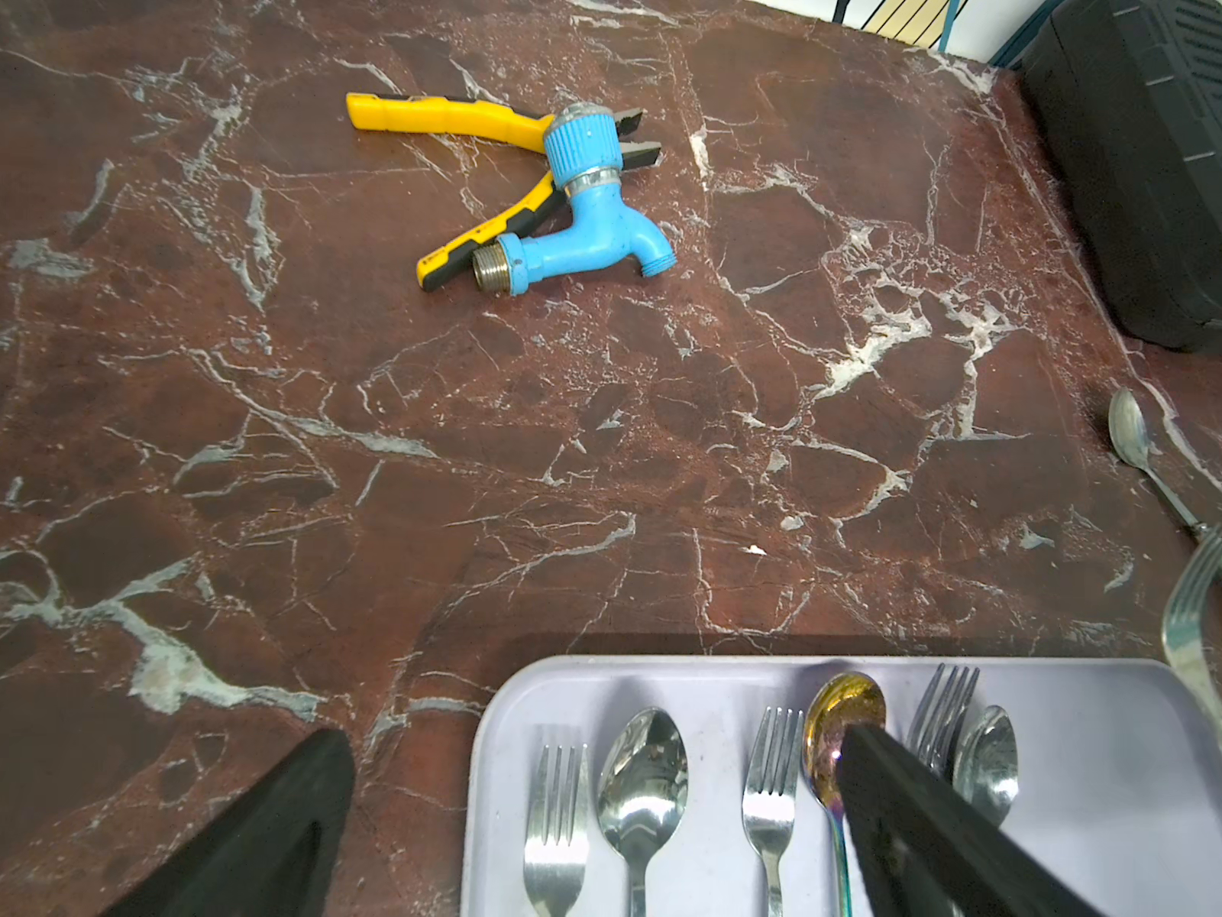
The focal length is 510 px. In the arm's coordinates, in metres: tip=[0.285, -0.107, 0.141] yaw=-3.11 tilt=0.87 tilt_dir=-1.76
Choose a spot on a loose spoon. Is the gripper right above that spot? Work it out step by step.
Loose spoon: pixel (1133, 436)
Where the gripper would land: (515, 706)
Gap right in the image ≈ 0.383 m
Gap up in the image ≈ 0.142 m
Image right, in the arm's axes = (cos(yaw), sin(yaw)) = (cos(-3.11), sin(-3.11)) = (-1.000, -0.032)
Image up, in the arm's axes = (-sin(yaw), cos(yaw)) = (0.032, -1.000)
Move = gap right × image right + gap up × image up = 0.383 × (-1.000, -0.032) + 0.142 × (0.032, -1.000) = (-0.378, -0.154) m
Goal = tip + move = (0.285, -0.107) + (-0.378, -0.154) = (-0.093, -0.261) m
Length of the move = √((-0.378)² + (-0.154)²) = 0.408 m
Lined up (within 0.02 m)? 0.408 ≥ 0.02, so no
